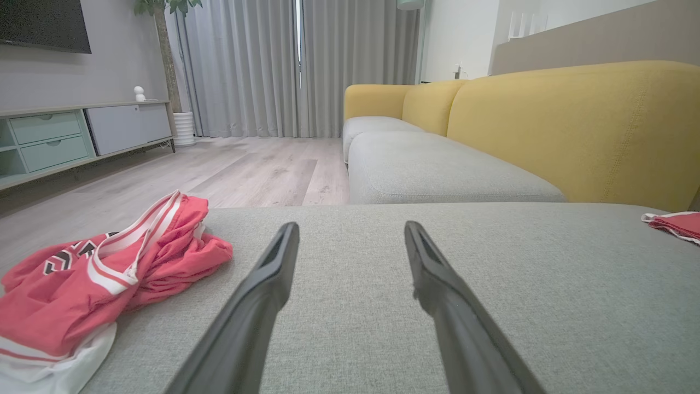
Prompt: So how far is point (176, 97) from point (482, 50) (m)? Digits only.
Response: 3.03

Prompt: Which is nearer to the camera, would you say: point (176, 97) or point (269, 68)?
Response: point (176, 97)

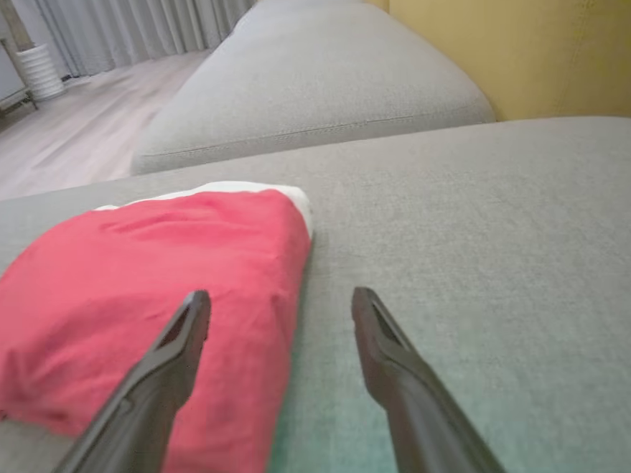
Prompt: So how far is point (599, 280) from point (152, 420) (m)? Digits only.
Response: 0.21

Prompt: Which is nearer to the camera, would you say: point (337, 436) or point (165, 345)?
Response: point (165, 345)

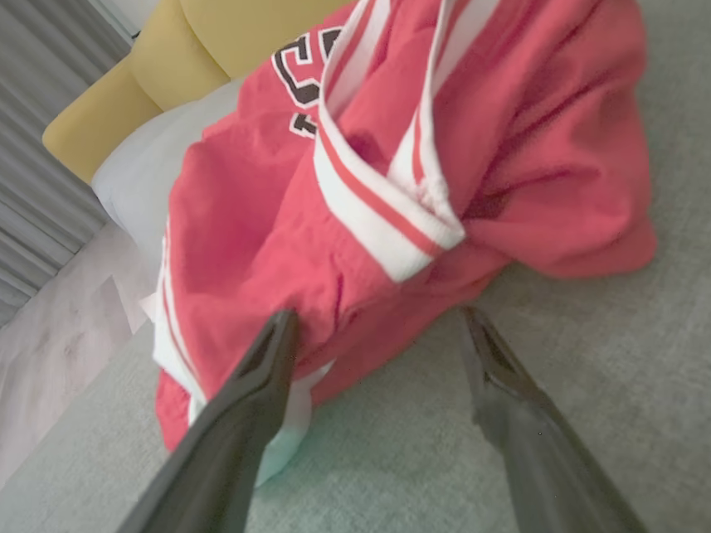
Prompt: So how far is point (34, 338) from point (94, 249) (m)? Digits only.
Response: 0.80

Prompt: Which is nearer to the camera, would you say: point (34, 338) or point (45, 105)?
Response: point (34, 338)

